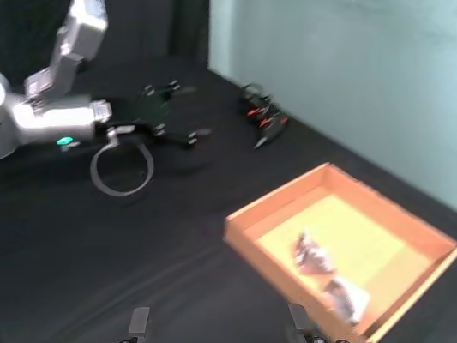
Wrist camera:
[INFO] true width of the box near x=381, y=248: 20.2cm.
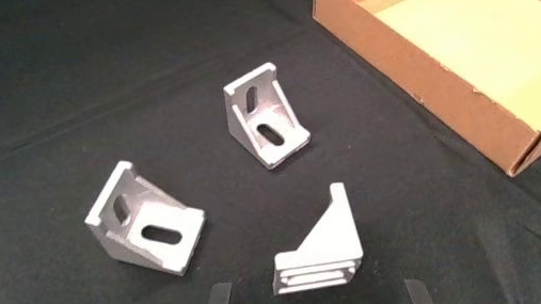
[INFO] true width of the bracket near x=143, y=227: 3.9cm.
